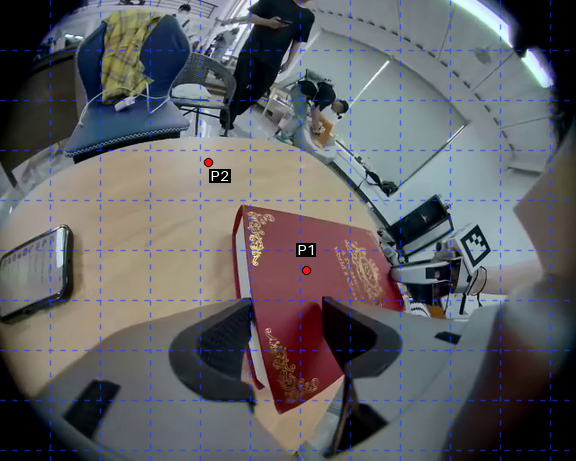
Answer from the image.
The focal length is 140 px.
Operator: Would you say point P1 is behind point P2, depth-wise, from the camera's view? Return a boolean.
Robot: false
